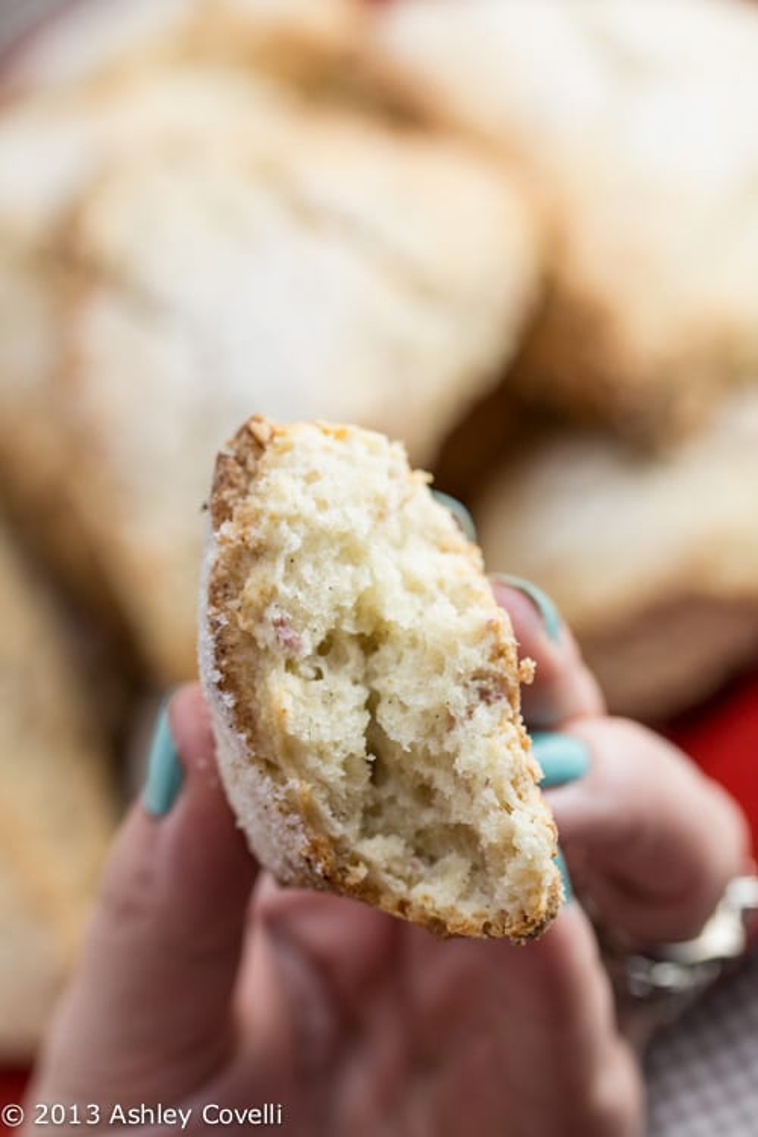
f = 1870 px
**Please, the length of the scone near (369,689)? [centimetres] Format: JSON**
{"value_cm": 6.8}

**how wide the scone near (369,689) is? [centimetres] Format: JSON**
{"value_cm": 3.9}

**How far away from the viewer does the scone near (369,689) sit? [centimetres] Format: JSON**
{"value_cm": 23.3}

